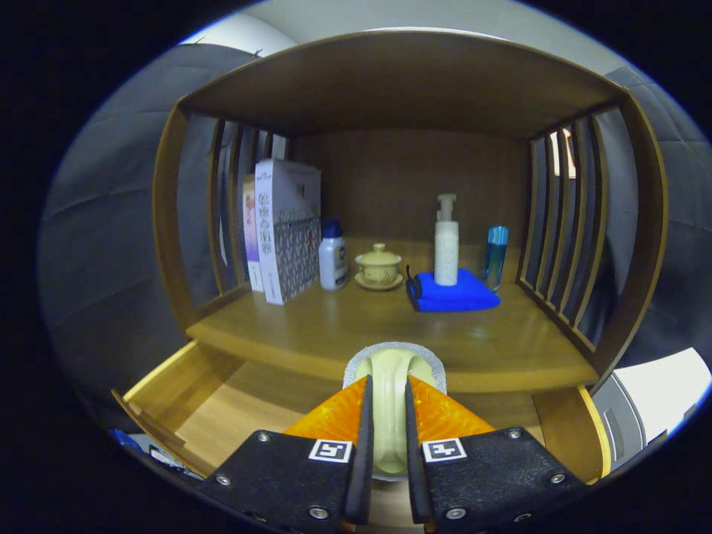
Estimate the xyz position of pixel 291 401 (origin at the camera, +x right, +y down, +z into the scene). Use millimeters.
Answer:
(-101, 218, 291)

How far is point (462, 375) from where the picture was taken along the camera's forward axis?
0.198 meters

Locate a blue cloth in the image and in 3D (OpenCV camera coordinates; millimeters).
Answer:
(453,294), at (150, 49, 353)

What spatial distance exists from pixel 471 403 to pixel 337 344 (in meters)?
0.215

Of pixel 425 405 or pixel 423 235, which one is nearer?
pixel 425 405

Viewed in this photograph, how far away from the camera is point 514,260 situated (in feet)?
1.468

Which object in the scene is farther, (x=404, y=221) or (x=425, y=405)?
(x=404, y=221)

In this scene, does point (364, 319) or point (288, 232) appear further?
point (288, 232)

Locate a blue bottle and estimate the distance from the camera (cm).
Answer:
[495,256], 37.0 cm

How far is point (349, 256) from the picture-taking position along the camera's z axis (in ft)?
1.785

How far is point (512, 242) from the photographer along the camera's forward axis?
439 mm

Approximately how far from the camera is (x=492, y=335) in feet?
0.858

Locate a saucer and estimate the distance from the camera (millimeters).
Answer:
[386,287], 419 millimeters

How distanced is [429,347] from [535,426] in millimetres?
217

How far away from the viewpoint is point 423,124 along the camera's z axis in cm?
39.7

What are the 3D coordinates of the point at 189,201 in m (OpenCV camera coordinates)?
(-0.244, -0.109, 0.278)

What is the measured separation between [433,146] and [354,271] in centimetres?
35.4

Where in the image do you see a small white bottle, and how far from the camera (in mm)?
(332, 256), 409 mm

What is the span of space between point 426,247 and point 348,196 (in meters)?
0.209

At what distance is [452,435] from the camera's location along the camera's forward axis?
0.064 m

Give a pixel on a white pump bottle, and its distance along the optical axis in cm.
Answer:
(446, 245), 40.3 cm

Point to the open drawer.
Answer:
(218,404)

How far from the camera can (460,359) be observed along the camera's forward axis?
0.224m
